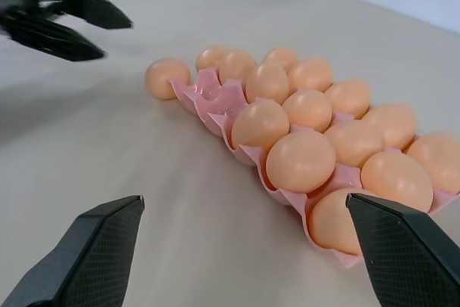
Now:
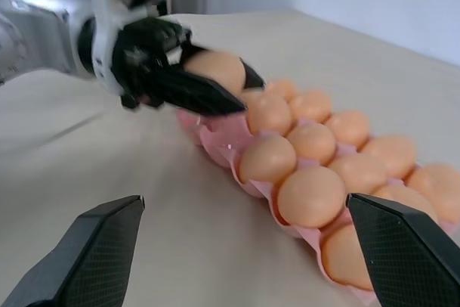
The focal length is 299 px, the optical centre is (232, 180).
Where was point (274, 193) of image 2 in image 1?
[263, 157]
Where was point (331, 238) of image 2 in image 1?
[318, 204]
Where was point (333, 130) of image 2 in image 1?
[331, 99]
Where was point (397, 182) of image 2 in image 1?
[394, 150]
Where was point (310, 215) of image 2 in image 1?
[299, 180]
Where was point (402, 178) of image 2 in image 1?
[401, 148]
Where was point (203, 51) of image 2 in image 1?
moved
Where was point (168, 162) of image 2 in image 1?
[164, 131]
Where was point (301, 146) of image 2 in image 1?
[296, 114]
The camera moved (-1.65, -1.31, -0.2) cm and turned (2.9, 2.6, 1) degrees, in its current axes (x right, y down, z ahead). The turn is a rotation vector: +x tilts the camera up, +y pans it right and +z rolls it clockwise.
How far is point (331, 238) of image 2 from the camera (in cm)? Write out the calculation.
Same point in image 1: (318, 204)
Lens distortion: small
Without the rotation = (318, 204) rotated by (-2.9, -2.6, -1) degrees = (304, 218)
Shift in x = 304 - 331 = -27 px
Pixels from centre = 304 - 232 = 72 px
Depth = (focal length * move right - pixels from centre * move ahead) / shift = (299 * (-1.65) - 72 * (-0.2)) / (-27) = (-493.35 - (-14.4)) / (-27) = -478.95 / (-27) = 17.7 cm
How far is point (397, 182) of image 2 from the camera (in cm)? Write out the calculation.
Same point in image 1: (394, 150)
Lens distortion: small
Without the rotation = (394, 150) rotated by (-2.9, -2.6, -1) degrees = (376, 163)
Shift in x = 376 - 397 = -21 px
Pixels from centre = 376 - 232 = 144 px
Depth = (focal length * move right - pixels from centre * move ahead) / shift = (299 * (-1.65) - 144 * (-0.2)) / (-21) = (-493.35 - (-28.8)) / (-21) = -464.55 / (-21) = 22.1 cm
